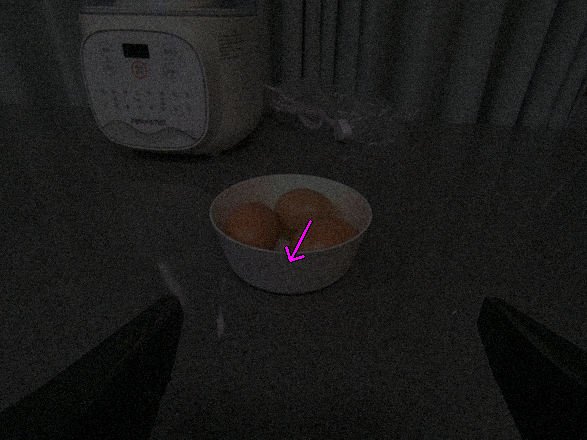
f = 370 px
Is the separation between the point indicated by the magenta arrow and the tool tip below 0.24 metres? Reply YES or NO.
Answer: YES
